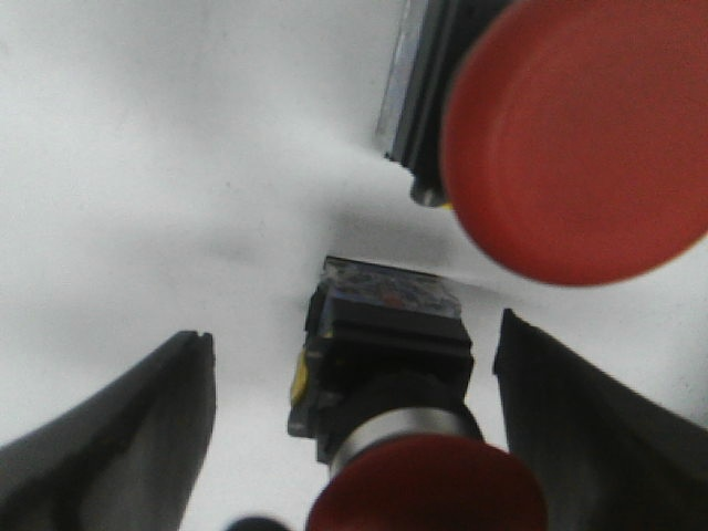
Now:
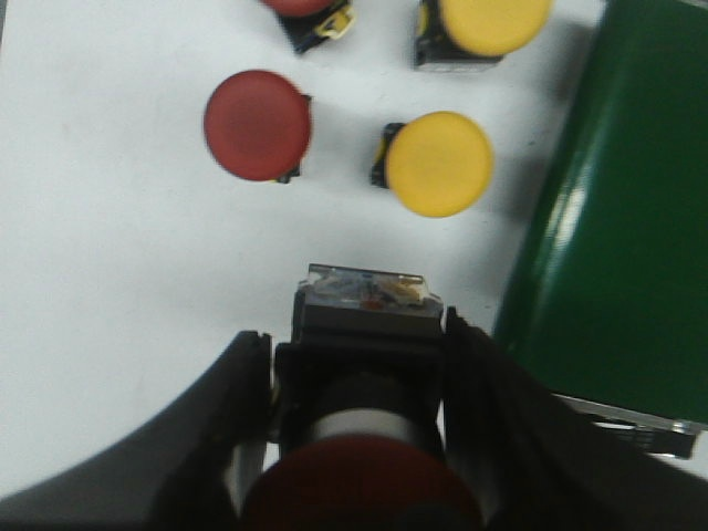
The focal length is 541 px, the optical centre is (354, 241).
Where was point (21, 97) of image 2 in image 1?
out of view
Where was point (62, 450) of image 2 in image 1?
out of view
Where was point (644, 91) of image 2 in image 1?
out of view
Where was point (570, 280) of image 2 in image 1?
out of view
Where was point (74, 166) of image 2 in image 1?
[36, 125]
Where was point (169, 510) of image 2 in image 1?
on the gripper
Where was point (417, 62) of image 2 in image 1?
out of view
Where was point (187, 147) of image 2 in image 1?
[271, 97]
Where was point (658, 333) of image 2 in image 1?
out of view
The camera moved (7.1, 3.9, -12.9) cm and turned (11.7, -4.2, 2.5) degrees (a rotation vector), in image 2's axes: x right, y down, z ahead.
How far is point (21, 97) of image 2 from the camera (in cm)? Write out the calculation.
In image 1: out of view, so can't triangulate
Estimated depth ≈ 25.9 cm
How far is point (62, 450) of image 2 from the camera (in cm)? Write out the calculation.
In image 1: out of view, so can't triangulate
Estimated depth ≈ 28.9 cm
